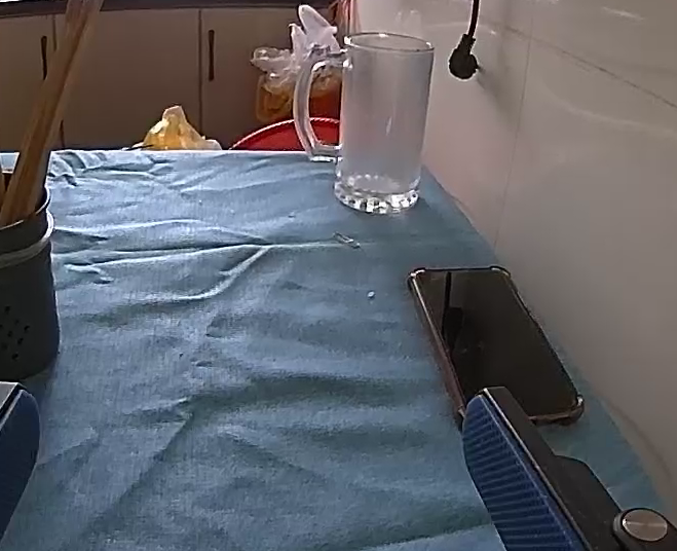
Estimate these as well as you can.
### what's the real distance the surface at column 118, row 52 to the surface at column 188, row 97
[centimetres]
21.4

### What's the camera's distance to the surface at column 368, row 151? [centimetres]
56.4

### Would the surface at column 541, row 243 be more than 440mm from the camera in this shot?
Yes

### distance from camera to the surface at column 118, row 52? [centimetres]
143.5

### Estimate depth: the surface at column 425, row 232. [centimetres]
55.1

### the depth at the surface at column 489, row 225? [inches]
30.7

